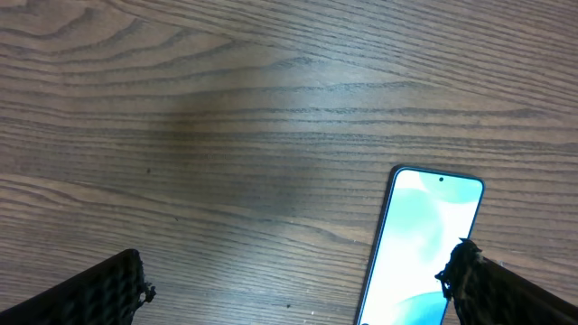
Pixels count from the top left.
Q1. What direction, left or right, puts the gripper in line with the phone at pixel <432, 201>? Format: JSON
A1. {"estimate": "right"}

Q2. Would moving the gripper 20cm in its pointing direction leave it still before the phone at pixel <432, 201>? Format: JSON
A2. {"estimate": false}

